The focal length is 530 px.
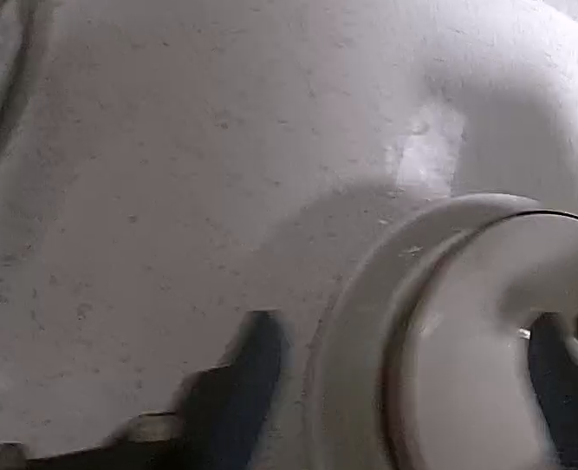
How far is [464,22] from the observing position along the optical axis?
0.323m

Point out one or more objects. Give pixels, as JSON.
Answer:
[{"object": "white plate", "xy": [351, 414]}]

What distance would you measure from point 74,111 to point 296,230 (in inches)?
4.70

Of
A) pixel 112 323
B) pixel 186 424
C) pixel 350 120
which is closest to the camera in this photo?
pixel 186 424

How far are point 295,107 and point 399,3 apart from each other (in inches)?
4.58

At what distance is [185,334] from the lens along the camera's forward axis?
0.690 feet

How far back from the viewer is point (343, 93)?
0.908 feet

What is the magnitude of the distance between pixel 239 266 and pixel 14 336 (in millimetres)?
102

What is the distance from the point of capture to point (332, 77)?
0.916 ft

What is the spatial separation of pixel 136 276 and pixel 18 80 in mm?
116

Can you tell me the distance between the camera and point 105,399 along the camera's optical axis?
0.195 m

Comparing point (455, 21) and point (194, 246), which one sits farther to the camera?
point (455, 21)

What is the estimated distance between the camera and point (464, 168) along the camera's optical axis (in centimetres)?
27.7

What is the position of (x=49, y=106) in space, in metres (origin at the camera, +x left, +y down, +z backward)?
(0.116, -0.057, -0.232)

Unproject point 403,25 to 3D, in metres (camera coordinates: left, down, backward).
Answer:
(-0.067, -0.129, -0.308)

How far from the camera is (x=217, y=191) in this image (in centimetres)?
23.7

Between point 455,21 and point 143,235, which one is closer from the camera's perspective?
point 143,235

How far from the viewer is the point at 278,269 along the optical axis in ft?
0.760
